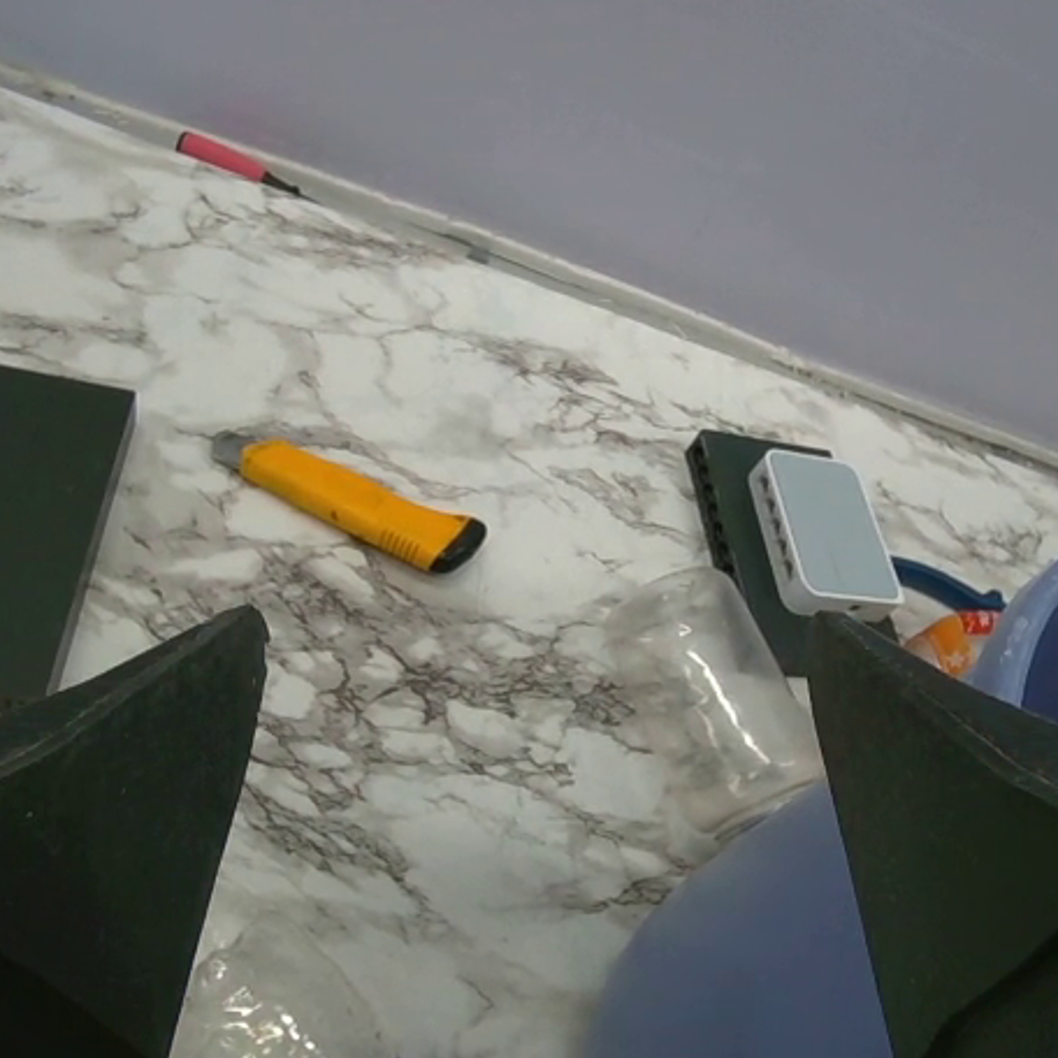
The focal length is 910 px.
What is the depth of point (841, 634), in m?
0.13
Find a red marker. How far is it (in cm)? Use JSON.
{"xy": [193, 145], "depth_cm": 58.9}
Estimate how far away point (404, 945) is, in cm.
36.3
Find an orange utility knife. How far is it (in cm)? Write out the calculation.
Location: (425, 539)
Opposite edges: (211, 448), (473, 554)
Apparent size = √((473 − 211)² + (554 − 448)²) = 283 px
Physical size ≈ 14.4 cm
Depth = focal length × physical size / apparent size = 910 × 14.4 / 283 = 46.3 cm
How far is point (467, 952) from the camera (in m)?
0.37
